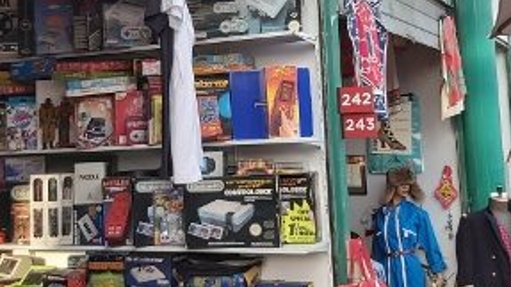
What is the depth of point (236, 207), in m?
3.333
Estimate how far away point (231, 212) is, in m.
3.333
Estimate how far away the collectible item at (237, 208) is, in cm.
339.1
